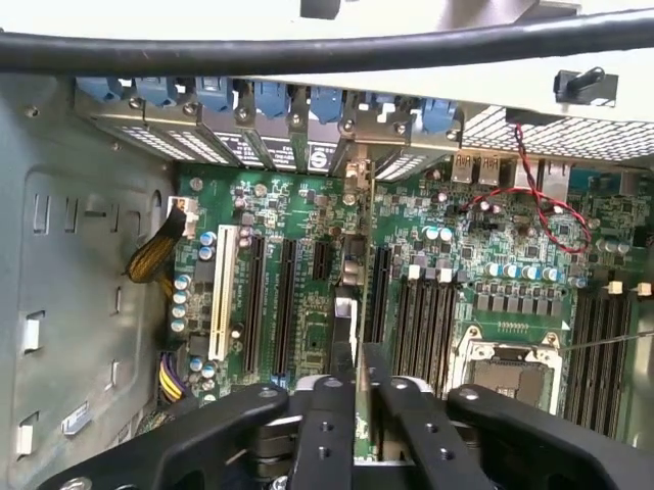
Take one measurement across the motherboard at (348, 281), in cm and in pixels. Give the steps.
True span ≈ 31.7 cm
Endpoints: (174, 266), (637, 306)
Span in the image = √((637 - 174)² + (306 - 266)²) = 465 px
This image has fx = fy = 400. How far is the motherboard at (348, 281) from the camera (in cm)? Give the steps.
Distance from the camera = focal length · true span / span in the image = 400 · 31.7 / 465 = 27.3 cm
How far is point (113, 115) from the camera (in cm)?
15.1
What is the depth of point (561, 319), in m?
0.277
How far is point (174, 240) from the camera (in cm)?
20.1
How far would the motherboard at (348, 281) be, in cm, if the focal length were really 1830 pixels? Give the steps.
Distance from the camera = focal length · true span / span in the image = 1830 · 31.7 / 465 = 124.8 cm
